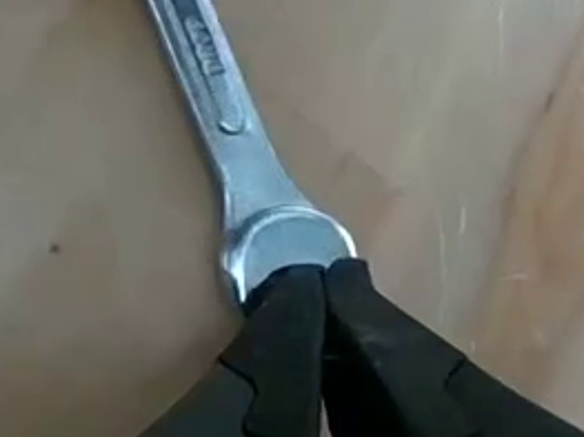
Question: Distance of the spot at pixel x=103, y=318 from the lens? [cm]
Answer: 10.0 cm

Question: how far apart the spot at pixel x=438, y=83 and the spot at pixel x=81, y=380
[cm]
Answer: 8.2 cm

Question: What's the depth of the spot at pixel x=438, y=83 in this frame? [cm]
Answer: 13.4 cm

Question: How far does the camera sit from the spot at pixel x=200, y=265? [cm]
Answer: 10.7 cm

